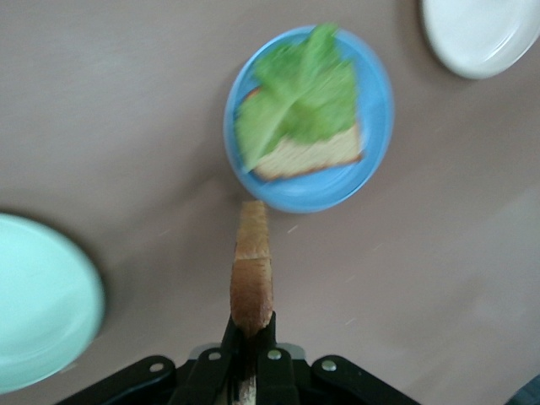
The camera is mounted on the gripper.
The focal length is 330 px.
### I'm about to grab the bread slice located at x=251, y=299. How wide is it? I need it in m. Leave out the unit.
0.018

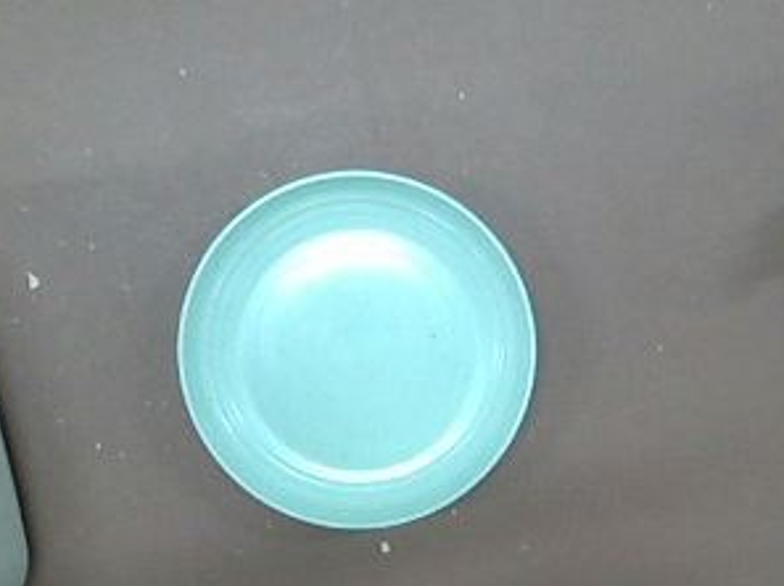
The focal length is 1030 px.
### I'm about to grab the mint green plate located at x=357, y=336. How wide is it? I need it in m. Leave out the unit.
0.198

